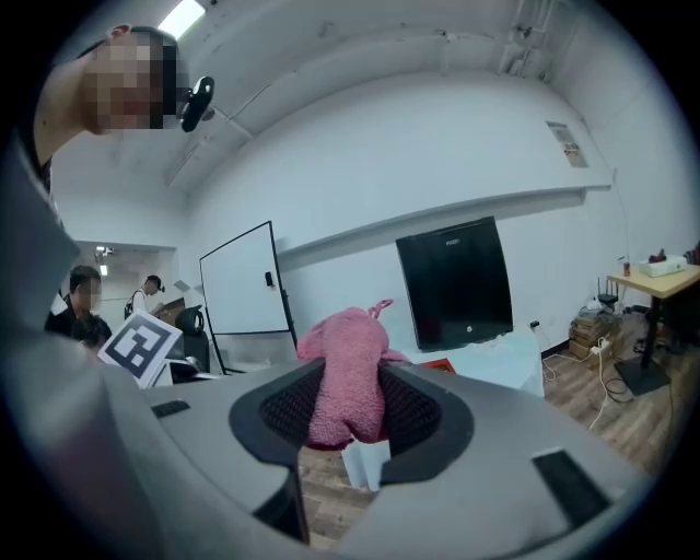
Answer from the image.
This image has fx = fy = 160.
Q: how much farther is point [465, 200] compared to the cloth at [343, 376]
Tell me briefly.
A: Around 0.82 m deeper.
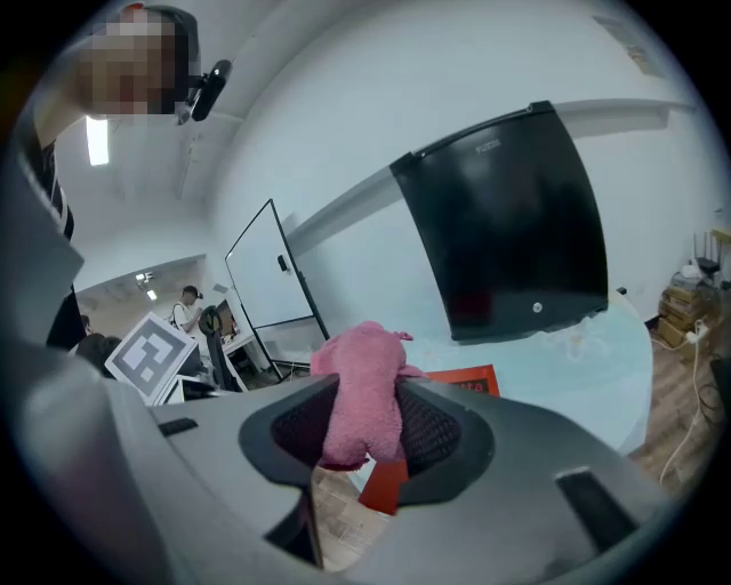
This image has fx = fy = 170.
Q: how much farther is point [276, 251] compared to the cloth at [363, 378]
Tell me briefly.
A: Around 1.01 m deeper.
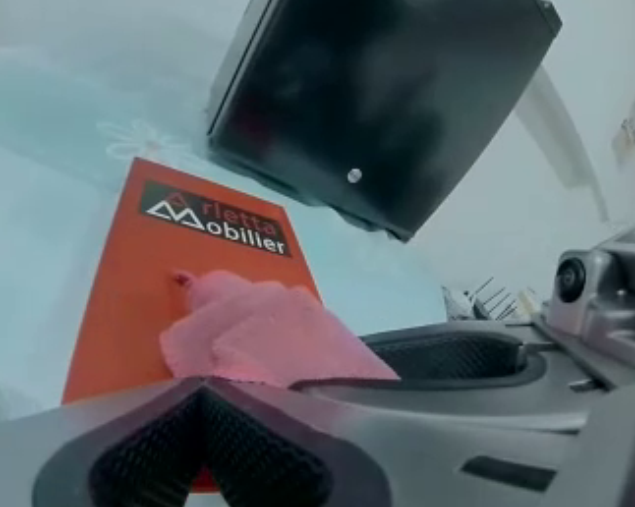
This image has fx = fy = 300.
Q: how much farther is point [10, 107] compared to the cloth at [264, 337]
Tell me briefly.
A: Around 0.08 m deeper.
